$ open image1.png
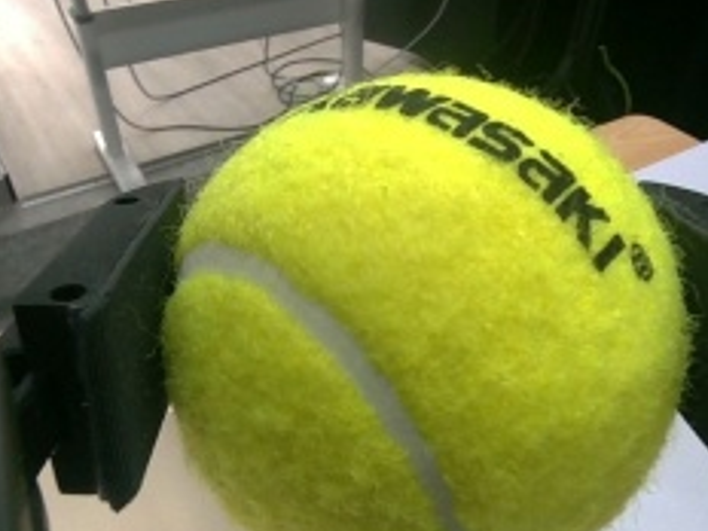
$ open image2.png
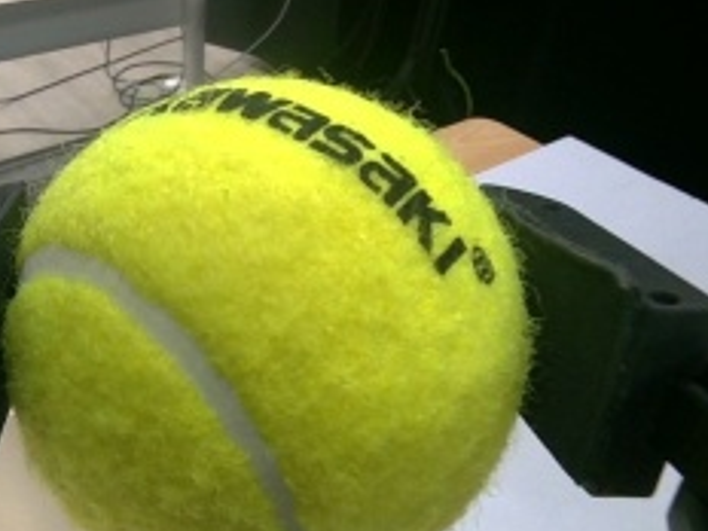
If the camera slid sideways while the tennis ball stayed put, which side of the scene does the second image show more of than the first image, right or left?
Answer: Right.
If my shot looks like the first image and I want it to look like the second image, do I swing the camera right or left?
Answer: Right.
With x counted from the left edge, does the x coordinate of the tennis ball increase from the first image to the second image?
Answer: No.
